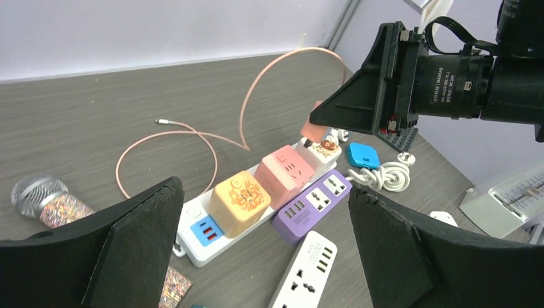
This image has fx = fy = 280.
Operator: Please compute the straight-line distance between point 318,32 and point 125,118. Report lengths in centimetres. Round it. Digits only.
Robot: 62
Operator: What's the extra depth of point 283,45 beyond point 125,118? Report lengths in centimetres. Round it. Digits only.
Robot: 32
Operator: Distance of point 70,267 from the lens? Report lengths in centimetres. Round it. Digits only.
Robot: 6
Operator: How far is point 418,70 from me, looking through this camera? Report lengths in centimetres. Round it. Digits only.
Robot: 25
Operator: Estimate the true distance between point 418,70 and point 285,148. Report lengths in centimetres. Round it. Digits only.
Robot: 20
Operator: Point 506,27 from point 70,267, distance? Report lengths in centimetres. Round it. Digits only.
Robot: 29
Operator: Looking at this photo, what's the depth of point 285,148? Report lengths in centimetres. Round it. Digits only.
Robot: 40
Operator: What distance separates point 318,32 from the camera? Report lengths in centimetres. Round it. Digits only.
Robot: 83
